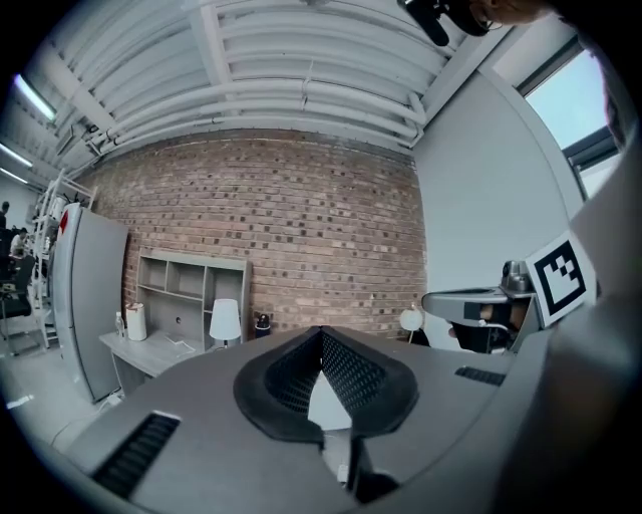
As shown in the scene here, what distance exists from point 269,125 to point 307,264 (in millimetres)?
1308

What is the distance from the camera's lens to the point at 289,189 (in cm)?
105.8

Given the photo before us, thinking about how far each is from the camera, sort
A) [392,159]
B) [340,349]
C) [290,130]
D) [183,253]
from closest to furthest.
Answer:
1. [340,349]
2. [183,253]
3. [290,130]
4. [392,159]

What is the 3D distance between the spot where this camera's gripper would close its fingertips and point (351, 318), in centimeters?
99.5

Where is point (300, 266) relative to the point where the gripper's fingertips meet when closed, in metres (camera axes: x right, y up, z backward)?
(-0.143, -0.022, -0.889)

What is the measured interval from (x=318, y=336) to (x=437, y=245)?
54.12 inches

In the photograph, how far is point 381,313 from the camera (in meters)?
1.036

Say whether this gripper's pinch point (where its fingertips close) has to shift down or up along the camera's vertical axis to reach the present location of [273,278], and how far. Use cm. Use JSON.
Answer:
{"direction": "down", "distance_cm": 10.0}

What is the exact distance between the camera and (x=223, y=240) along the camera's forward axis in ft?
3.096

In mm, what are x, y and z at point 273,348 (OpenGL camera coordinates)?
(-25, -49, -70)

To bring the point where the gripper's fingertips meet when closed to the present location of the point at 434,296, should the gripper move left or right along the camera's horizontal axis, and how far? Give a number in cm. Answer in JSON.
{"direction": "right", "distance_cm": 13.0}

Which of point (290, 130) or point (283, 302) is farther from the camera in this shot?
point (290, 130)

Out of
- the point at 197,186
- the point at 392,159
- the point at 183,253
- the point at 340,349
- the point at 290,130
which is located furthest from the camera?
the point at 392,159

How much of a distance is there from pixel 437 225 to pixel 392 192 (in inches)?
18.85

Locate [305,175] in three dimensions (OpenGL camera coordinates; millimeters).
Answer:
(-119, 622, -1092)

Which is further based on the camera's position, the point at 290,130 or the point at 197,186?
the point at 290,130

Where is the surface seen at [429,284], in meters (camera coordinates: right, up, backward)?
(0.921, -0.249, -1.107)

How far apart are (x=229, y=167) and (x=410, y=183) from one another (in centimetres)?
161.4

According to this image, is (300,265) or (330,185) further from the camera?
(330,185)

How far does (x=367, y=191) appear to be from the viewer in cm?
115.2

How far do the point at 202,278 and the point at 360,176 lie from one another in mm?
1423

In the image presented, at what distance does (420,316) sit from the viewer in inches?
29.68

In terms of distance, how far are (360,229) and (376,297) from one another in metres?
0.518

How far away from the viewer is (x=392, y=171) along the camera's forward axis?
122.9cm

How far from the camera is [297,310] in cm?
95.8

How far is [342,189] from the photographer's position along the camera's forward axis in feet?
3.677

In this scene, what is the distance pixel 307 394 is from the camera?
0.256 feet
